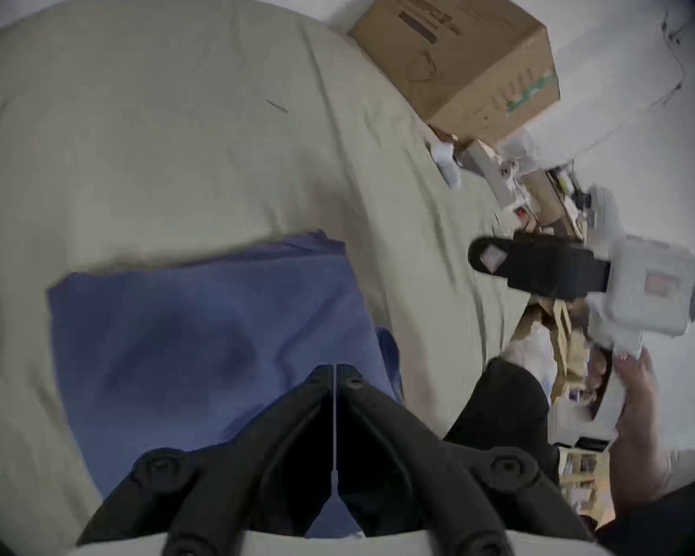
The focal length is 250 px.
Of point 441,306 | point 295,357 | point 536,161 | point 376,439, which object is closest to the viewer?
point 376,439

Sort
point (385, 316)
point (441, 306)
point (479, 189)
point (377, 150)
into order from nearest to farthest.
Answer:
point (385, 316)
point (441, 306)
point (377, 150)
point (479, 189)

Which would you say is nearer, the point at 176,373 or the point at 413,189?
the point at 176,373

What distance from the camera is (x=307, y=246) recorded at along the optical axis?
0.216 meters

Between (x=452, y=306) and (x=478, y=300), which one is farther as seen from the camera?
(x=478, y=300)

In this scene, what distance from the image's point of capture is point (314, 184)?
254 mm

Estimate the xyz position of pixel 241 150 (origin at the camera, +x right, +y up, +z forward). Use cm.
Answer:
(-10.5, 12.7, 21.3)

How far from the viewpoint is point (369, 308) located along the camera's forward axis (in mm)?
241

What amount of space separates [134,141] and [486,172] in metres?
0.985

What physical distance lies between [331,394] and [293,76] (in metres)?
0.448

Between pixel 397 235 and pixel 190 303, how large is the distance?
9.61 inches

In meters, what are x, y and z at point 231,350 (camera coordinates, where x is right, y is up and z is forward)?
(-0.076, -0.049, 0.149)

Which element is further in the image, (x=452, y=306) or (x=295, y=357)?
(x=452, y=306)

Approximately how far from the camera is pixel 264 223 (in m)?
0.203

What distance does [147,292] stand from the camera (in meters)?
0.126

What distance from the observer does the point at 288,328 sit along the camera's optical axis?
0.597 feet

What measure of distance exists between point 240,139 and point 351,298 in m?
0.197

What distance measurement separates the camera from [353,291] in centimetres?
22.2

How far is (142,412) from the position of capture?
0.099 metres

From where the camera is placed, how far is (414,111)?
58.6cm

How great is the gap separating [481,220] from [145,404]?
67.0 centimetres

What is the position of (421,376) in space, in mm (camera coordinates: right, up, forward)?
(82, -109, 256)

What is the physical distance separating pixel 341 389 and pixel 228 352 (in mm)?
98
